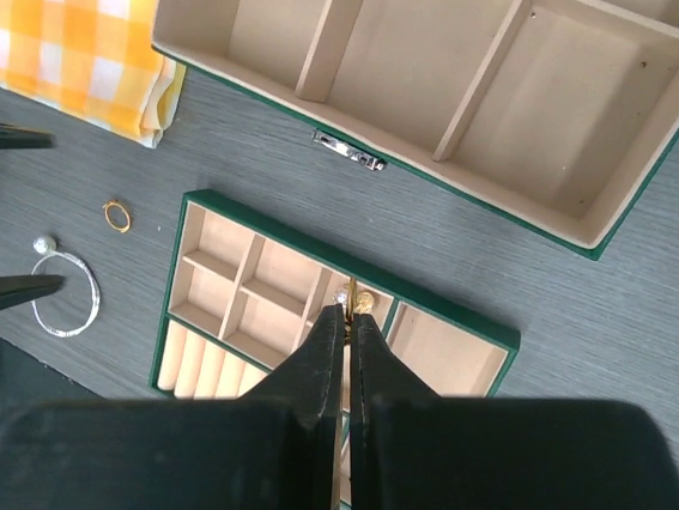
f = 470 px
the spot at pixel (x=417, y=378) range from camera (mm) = 89
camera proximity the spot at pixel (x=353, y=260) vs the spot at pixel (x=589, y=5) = spot at pixel (x=589, y=5)
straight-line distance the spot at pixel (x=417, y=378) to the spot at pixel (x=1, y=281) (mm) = 220
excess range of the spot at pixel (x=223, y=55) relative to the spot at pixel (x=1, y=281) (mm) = 52
